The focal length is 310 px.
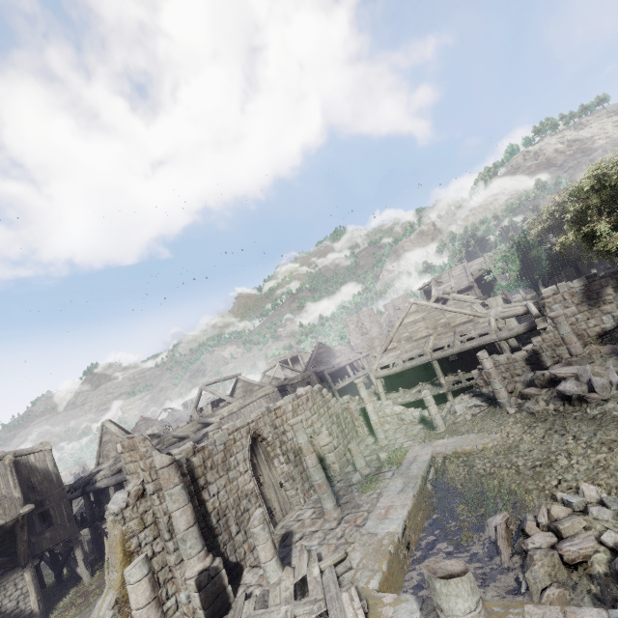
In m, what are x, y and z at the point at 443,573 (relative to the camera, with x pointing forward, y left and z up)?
(3.33, -1.45, -2.84)

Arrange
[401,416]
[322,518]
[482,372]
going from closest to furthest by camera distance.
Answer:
[322,518] < [482,372] < [401,416]

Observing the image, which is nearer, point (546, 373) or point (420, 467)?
point (420, 467)

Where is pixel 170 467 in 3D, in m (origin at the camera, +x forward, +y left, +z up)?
(9.95, 4.46, -5.12)

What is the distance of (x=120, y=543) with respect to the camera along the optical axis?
28.4 feet

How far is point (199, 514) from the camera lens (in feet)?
34.1

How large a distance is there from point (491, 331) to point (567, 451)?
10312 mm

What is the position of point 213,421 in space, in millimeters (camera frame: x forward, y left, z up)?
(24156, 7436, -8794)

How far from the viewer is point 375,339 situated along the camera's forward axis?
55.6 meters

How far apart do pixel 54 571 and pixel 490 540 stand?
2670cm

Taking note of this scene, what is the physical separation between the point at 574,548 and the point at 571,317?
41.7 ft

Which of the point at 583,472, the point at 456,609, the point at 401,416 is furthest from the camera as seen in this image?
the point at 401,416

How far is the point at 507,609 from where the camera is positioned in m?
5.82

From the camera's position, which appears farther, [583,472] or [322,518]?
[322,518]

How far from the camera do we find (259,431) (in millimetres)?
14320

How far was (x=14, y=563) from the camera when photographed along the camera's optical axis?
51.1 feet

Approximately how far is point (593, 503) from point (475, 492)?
3285mm

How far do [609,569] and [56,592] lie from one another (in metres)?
26.2

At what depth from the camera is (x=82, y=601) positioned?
15906 mm

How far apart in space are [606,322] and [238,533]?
62.2 feet

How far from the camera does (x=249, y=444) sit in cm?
1361

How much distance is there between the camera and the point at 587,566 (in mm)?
6402

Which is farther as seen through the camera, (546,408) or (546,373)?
(546,373)
